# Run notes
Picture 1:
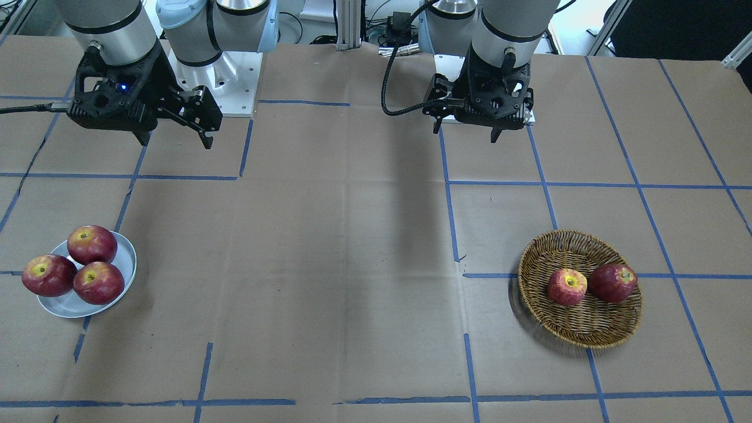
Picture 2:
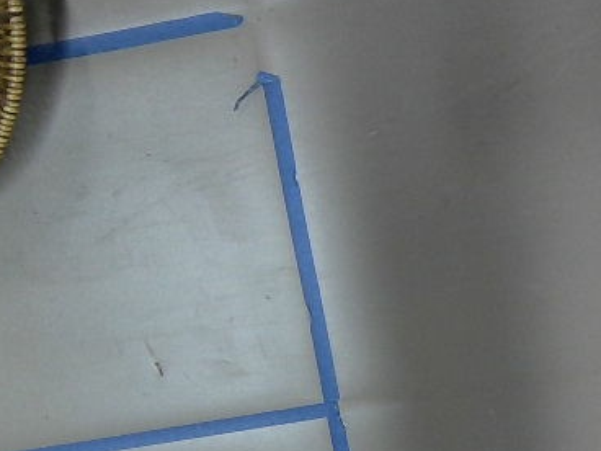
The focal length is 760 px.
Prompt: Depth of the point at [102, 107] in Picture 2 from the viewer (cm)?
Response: 44.0 cm

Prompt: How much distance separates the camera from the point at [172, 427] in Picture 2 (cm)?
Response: 48.8 cm

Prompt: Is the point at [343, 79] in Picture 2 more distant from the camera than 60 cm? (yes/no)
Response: no

